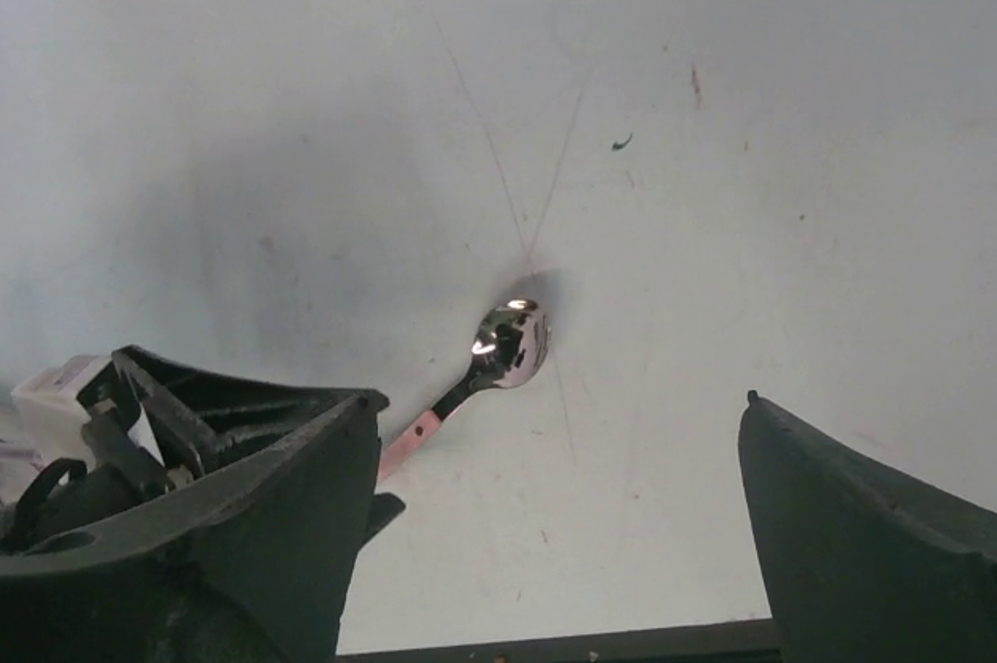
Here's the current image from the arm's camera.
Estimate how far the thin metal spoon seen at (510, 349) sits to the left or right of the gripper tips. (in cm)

2.7cm to the left

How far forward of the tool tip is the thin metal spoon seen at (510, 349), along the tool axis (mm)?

140mm

